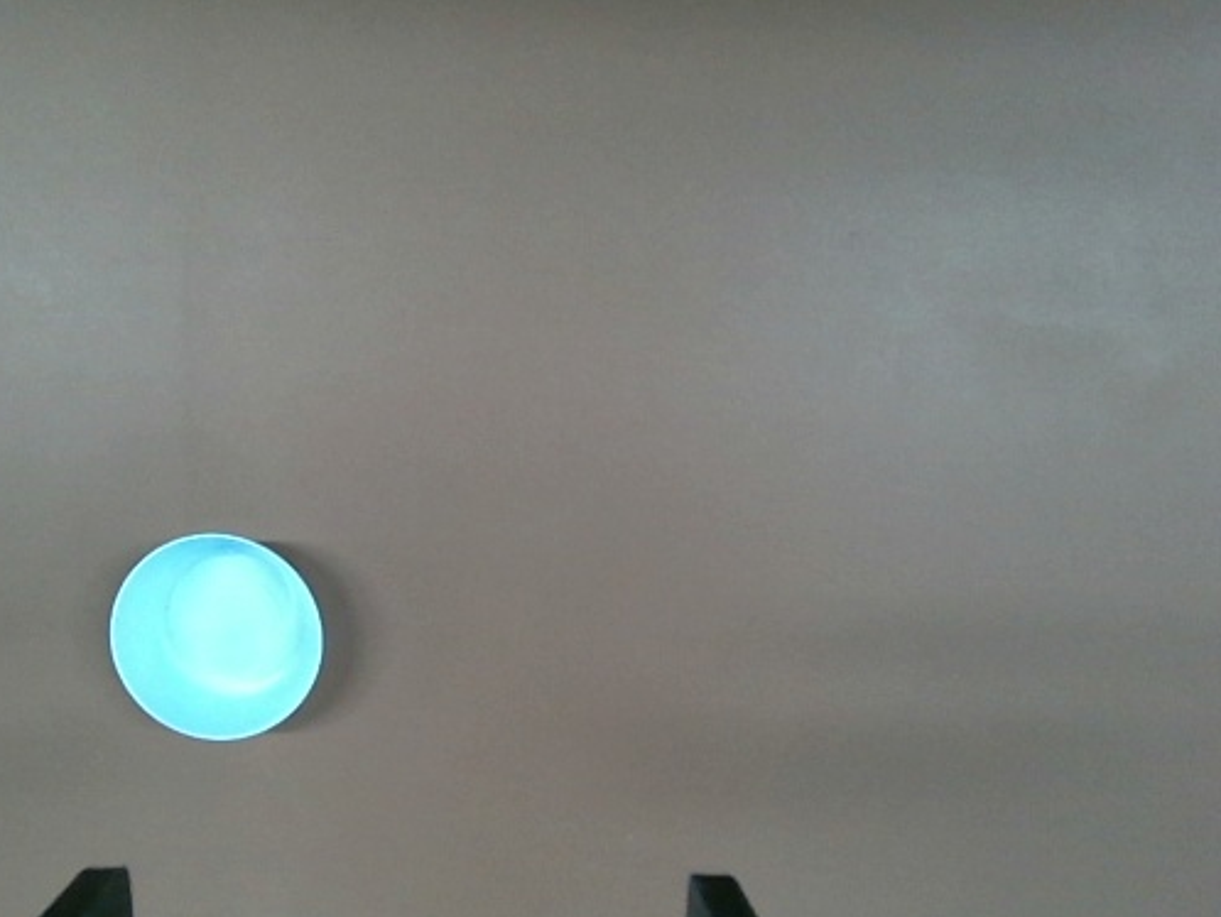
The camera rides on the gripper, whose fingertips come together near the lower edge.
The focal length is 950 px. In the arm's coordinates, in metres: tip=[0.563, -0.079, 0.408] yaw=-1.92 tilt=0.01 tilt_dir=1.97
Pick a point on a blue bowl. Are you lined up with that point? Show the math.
Blue bowl: at (216, 626)
Where the gripper would land: (464, 564)
Offset right in the picture ~ -0.151 m
Offset up in the picture ~ -0.036 m
Picture right, in the arm's axes = (cos(yaw), sin(yaw)) = (cos(-1.92), sin(-1.92)) = (-0.342, -0.940)
Picture up, in the arm's axes = (-sin(yaw), cos(yaw)) = (0.940, -0.342)
Move = offset right * picture right + offset up * picture up = -0.151 * (-0.342, -0.940) + (-0.036) * (0.940, -0.342) = (0.018, 0.154) m
Target = tip + move = (0.563, -0.079) + (0.018, 0.154) = (0.581, 0.075) m
Distance to move = sqrt(0.018**2 + 0.154**2) = 0.155 m
Lined up (within 0.02 m)? 0.155 >= 0.02, so no
